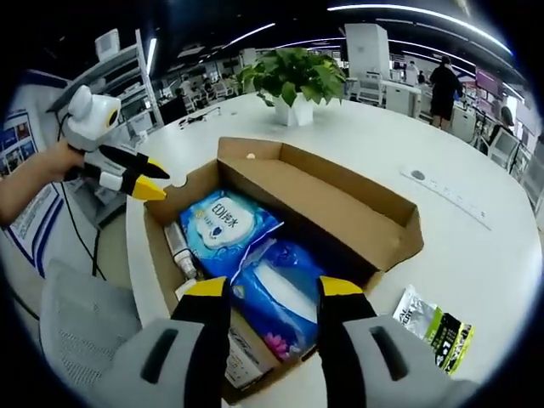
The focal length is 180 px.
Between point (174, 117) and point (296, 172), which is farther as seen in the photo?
point (174, 117)

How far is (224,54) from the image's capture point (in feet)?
15.237

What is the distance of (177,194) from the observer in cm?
27.1

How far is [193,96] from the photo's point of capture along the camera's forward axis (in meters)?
4.806

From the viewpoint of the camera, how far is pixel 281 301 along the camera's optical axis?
0.456 ft

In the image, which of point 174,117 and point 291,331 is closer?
point 291,331

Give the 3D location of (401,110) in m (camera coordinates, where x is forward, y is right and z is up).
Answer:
(1.999, 2.026, 1.414)

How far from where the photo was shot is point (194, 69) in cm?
454.9

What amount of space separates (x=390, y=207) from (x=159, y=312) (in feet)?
1.250

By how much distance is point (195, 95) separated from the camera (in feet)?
15.860

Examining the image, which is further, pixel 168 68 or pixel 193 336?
pixel 168 68

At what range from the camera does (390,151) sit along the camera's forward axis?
40.7cm

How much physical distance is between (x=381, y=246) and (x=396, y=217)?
110 millimetres

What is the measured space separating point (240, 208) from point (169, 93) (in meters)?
6.713

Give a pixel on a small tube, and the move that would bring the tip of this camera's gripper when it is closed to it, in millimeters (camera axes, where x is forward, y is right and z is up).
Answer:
[178, 247], offset (109, -153, -15)

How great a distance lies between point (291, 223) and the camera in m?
0.195

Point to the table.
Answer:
(475, 247)

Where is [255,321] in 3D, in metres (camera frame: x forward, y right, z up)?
(0.151, -0.017, -0.122)

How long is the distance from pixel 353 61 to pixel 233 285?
5.802 m

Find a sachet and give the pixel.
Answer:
[433, 323]
